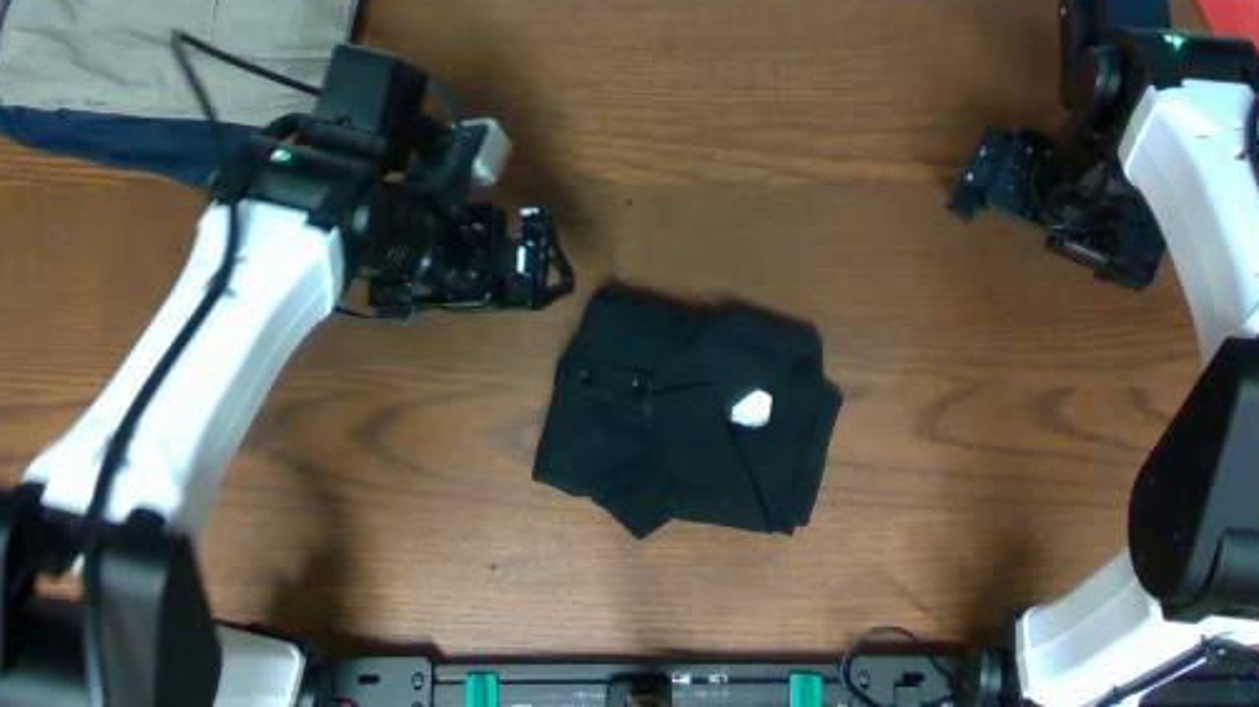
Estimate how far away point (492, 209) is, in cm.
71.4
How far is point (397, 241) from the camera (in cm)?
66.8
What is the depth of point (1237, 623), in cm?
50.5
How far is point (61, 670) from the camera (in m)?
0.441
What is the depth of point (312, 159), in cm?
57.6
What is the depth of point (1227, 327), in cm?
48.4
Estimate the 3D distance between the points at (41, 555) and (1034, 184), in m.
0.623
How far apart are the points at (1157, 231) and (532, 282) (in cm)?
42.4
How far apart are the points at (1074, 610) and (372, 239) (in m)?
0.429
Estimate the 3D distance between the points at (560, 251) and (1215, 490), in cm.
41.5
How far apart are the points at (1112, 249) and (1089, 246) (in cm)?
1.4
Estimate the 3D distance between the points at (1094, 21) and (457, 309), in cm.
42.6
